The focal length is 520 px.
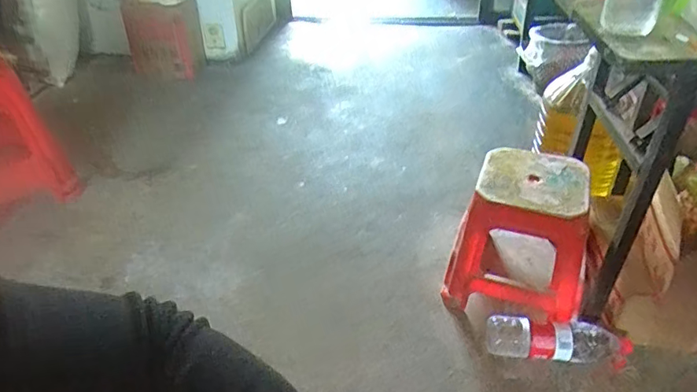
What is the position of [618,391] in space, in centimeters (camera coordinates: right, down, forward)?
(58.9, 42.6, 112.6)

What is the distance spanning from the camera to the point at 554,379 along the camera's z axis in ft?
3.775

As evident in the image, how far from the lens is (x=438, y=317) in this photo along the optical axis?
4.335ft

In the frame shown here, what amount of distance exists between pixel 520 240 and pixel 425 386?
521 millimetres

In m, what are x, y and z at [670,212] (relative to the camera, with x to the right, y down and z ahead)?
(0.685, 0.034, 1.098)

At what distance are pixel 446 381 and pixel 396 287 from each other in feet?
0.980

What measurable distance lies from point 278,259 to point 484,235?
58.4cm

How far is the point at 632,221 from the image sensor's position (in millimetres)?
1037

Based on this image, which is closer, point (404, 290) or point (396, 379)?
point (396, 379)

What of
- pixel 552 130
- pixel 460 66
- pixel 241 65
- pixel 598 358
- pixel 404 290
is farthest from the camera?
pixel 460 66

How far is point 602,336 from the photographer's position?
1.207 meters

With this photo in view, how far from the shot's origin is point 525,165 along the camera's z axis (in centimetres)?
129.4

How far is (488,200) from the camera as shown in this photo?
1.207 metres

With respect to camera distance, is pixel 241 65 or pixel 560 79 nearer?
pixel 560 79

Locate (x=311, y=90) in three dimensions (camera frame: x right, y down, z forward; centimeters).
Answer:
(-17.2, -49.3, 242.8)

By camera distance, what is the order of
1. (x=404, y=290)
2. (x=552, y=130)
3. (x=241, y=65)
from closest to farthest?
(x=404, y=290) < (x=552, y=130) < (x=241, y=65)

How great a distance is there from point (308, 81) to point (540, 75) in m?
1.046

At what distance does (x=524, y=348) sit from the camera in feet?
3.918

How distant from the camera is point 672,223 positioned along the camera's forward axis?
1104mm

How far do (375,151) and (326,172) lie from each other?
215 millimetres

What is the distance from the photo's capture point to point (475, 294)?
130.2 cm

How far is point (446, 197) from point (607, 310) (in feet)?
2.126

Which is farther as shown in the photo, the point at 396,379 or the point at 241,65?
the point at 241,65
